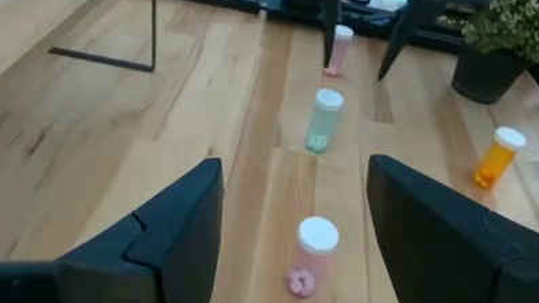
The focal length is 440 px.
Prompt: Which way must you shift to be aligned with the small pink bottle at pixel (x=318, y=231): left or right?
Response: right

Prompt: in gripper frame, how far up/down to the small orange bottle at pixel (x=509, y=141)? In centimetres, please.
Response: 12.1 cm down

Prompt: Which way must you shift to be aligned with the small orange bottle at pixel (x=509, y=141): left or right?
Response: right

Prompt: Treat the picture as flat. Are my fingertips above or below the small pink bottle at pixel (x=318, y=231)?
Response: above

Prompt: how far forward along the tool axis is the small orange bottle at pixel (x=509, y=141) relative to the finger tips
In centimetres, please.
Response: 27.7 cm

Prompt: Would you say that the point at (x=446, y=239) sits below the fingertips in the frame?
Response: yes

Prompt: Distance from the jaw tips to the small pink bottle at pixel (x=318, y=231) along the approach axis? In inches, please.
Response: 5.8 in

